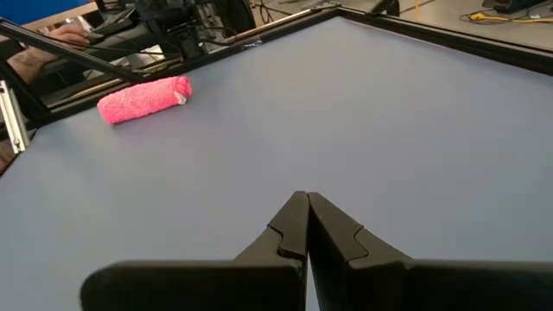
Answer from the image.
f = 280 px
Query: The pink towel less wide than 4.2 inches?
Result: Yes.
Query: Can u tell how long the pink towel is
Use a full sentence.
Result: The physical length of the pink towel comes to roughly 6.6 inches.
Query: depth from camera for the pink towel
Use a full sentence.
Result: The pink towel appears at a camera distance of 19.6 inches.
